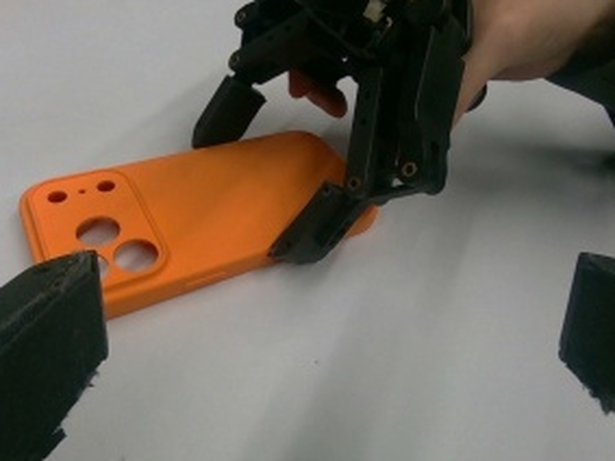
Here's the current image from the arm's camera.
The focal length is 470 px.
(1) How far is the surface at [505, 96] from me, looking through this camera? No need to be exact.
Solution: 14 in.
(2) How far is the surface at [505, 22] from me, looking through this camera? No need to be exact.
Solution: 7 in.
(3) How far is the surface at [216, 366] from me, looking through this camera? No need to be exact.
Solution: 7 in.
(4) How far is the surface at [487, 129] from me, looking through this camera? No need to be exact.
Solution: 13 in.
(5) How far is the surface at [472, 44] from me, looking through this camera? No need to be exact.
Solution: 7 in.
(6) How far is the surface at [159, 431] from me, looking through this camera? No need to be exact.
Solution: 6 in.
